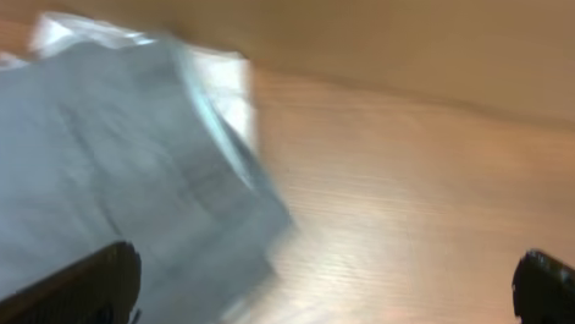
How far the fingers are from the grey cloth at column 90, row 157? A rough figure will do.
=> 0.33 m
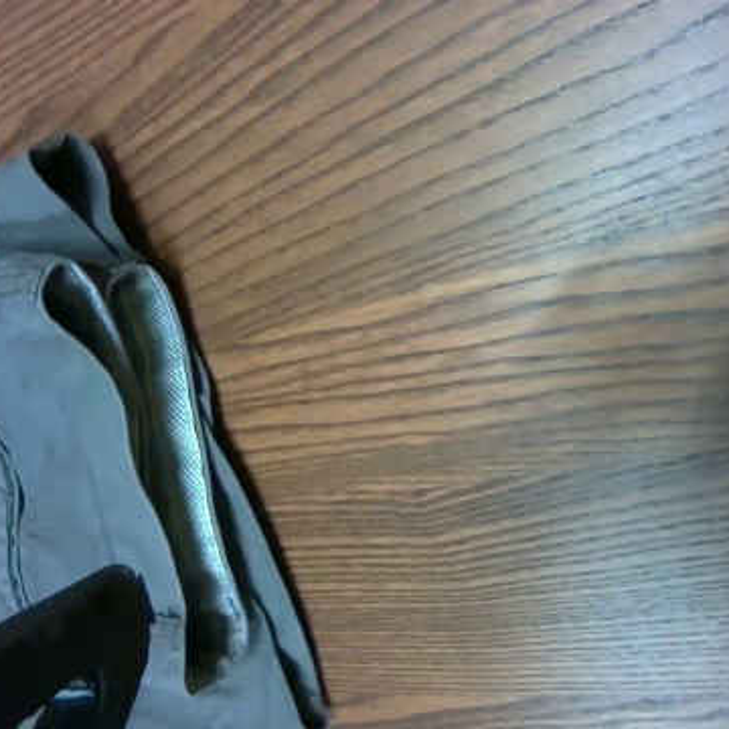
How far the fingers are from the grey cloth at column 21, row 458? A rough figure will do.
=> 0.29 m
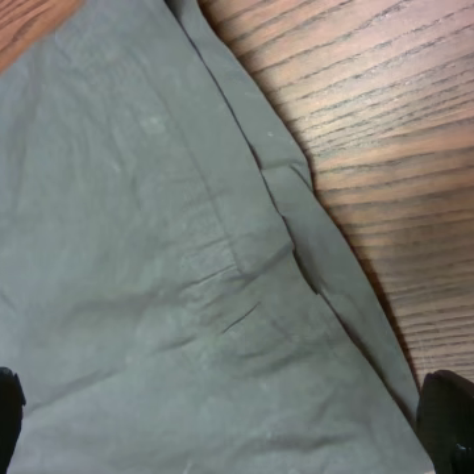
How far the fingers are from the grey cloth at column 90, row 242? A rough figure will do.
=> 0.19 m
